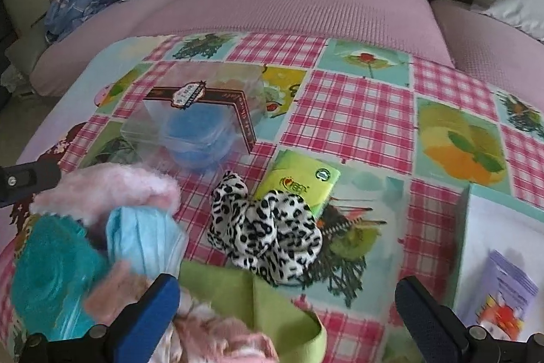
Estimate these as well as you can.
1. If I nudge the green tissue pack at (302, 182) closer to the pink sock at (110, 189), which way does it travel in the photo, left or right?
left
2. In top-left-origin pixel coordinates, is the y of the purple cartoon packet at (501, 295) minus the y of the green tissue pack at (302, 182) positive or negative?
positive
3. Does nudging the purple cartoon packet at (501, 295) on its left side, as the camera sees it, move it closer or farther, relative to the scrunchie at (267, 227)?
farther
